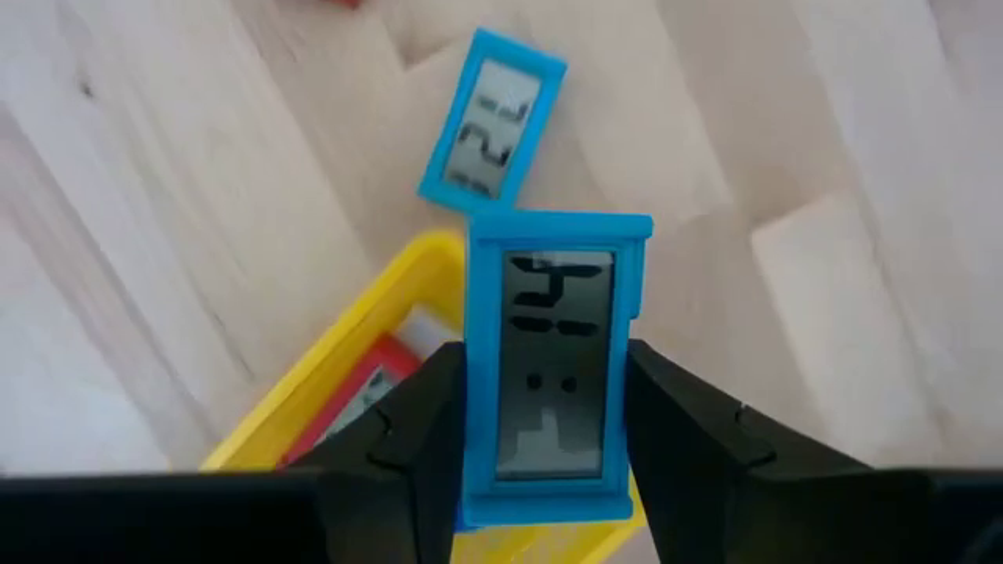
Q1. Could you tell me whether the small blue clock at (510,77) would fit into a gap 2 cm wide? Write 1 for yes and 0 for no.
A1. 0

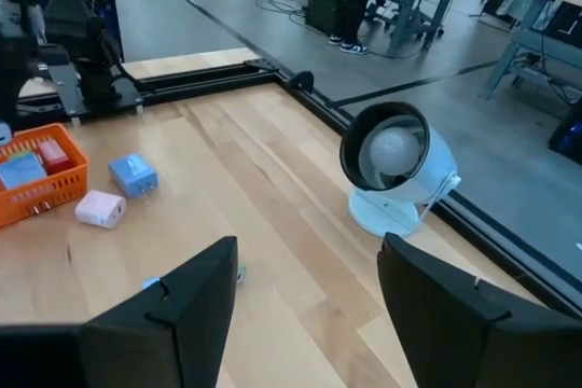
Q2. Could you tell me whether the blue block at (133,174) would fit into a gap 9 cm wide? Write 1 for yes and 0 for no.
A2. 1

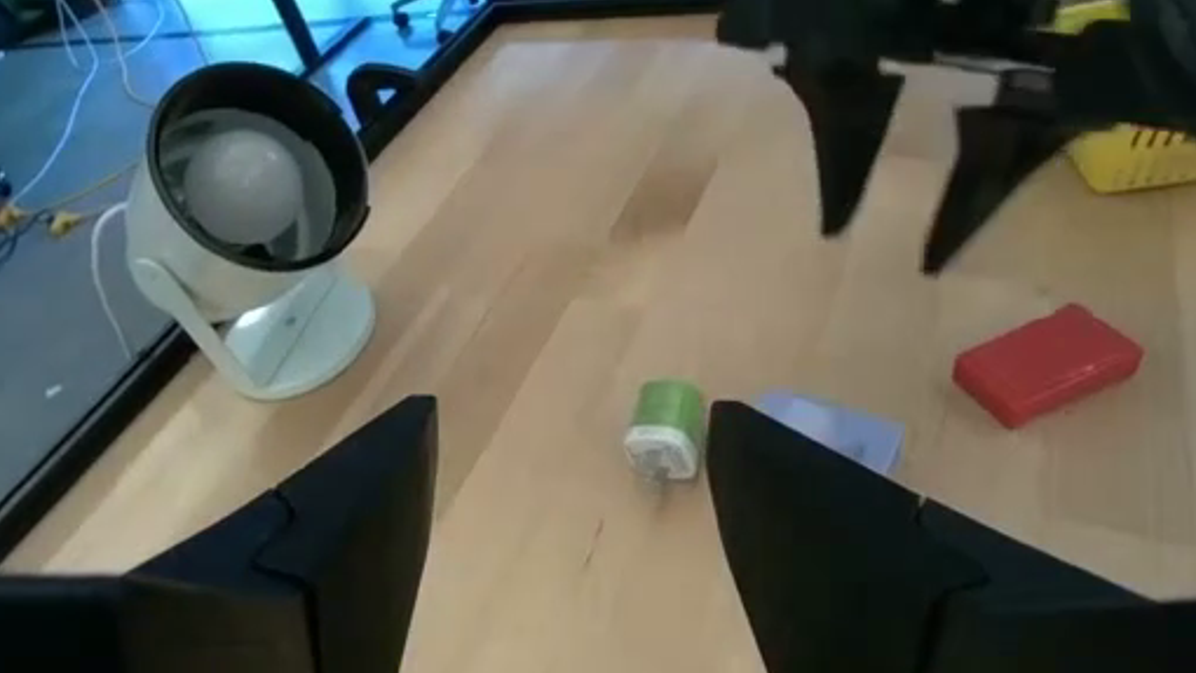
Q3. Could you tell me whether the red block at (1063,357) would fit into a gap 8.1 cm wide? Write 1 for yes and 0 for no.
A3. 1

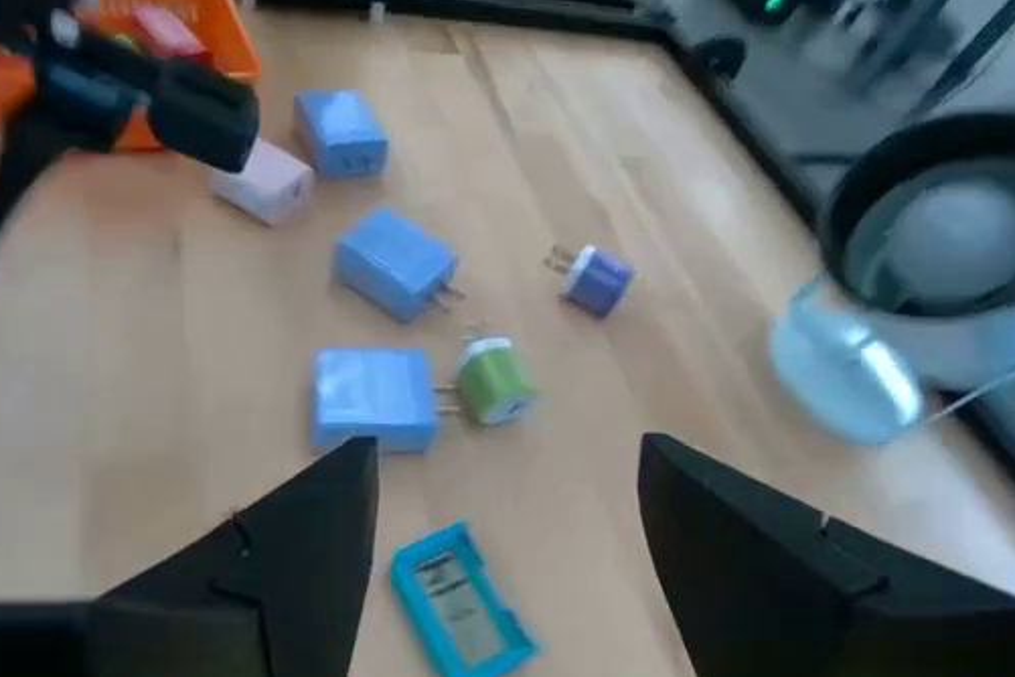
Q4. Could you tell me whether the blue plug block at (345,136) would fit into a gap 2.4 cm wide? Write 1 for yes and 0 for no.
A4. 0

